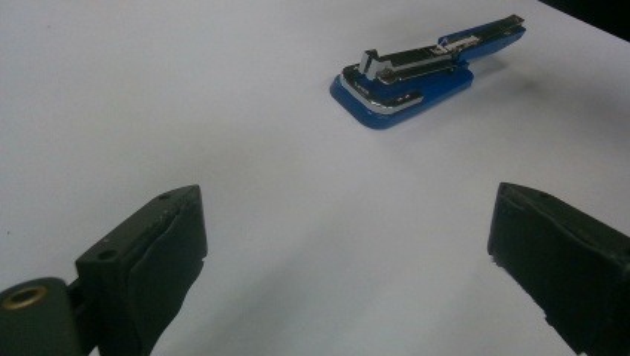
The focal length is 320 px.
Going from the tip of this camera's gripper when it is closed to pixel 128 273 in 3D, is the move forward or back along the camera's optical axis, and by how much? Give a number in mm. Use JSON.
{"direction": "back", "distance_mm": 53}

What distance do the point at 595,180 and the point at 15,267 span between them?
0.353 meters

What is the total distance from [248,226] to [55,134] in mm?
122

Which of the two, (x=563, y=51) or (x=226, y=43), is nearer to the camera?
(x=226, y=43)

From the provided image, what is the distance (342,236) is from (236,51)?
0.180 metres

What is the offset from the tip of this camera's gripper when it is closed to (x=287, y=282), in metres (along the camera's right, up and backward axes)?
(-0.022, -0.041, -0.036)

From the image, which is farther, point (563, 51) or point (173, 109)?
point (563, 51)

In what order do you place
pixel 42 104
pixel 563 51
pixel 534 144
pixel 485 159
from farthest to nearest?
pixel 563 51
pixel 534 144
pixel 485 159
pixel 42 104

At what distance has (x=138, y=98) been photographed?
0.680 feet

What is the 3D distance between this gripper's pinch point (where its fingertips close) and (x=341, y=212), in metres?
0.068

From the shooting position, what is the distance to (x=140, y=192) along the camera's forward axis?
0.165 metres

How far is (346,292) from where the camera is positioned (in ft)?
0.499

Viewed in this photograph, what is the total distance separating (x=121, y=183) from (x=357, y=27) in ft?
0.871

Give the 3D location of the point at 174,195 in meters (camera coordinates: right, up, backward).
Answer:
(-0.037, -0.004, -0.084)

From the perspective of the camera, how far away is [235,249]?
15.5 centimetres

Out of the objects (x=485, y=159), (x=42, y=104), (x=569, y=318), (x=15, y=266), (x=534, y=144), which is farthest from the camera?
(x=534, y=144)

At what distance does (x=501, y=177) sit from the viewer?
223mm

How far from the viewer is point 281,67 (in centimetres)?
25.8

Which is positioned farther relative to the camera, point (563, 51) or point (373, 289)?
point (563, 51)

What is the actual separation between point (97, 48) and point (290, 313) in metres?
0.231

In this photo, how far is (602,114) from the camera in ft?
1.001

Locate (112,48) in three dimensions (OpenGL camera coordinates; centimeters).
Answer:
(-14.9, 9.6, -23.5)

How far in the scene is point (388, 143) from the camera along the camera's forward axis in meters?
0.224

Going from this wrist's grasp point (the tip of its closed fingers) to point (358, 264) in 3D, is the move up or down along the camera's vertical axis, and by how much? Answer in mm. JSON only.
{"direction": "down", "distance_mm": 36}

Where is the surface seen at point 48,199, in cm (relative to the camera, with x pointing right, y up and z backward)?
(-12.8, -1.0, -15.4)

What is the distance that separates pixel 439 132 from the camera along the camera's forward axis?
241 mm
